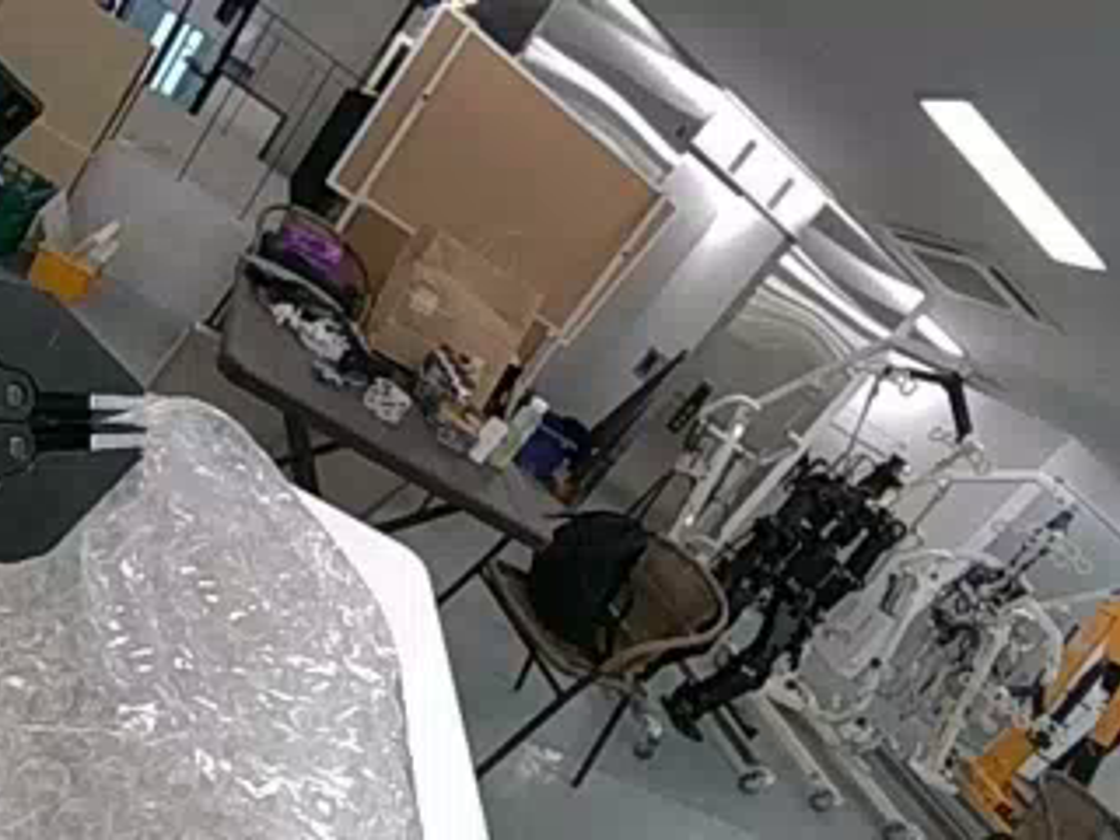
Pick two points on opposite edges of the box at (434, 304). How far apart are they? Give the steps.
Actual span ~ 36.7 cm
Edges: (390, 280), (515, 349)
Span in pixels = sqrt((515 - 390)**2 + (349 - 280)**2) = 143 px
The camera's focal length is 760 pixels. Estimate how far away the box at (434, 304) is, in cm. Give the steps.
Depth = focal length * actual span / span in pixels = 760 * 36.7 / 143 = 195.0 cm
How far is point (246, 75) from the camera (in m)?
6.17
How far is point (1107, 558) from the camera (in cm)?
616.4
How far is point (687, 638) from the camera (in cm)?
201.2
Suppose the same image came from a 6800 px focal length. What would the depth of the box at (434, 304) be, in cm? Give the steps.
Depth = focal length * actual span / span in pixels = 6800 * 36.7 / 143 = 1745.2 cm
